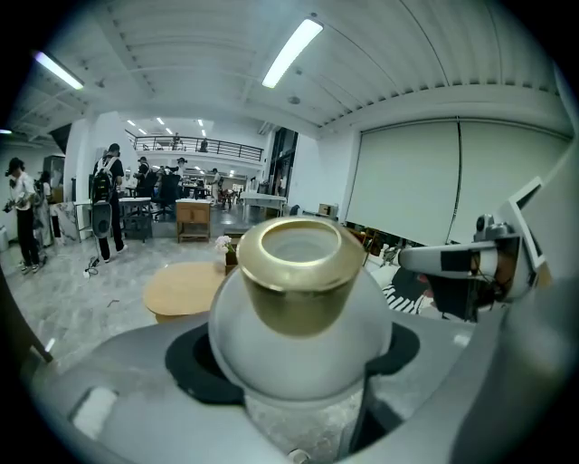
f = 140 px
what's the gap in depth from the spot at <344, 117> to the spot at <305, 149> 1.17 m
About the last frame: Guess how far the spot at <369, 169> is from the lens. 2.01 m
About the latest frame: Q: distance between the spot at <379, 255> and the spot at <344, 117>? 2.51 m
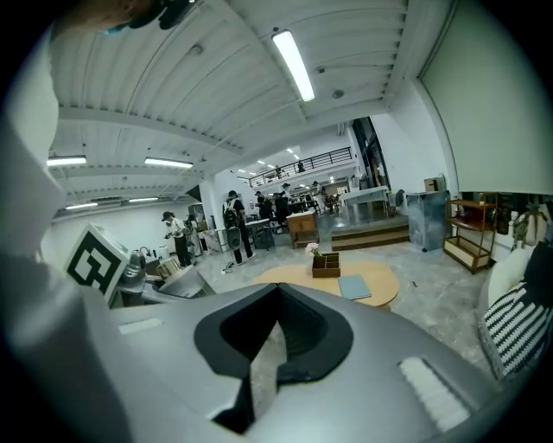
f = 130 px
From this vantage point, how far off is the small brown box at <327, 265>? 0.86 m
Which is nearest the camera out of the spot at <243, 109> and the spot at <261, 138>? The spot at <243, 109>
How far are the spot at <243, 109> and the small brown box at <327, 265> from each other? 2.61 m
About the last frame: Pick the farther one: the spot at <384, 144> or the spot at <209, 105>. The spot at <384, 144>
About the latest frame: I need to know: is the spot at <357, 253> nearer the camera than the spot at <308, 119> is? Yes
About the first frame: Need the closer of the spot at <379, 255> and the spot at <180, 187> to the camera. The spot at <379, 255>
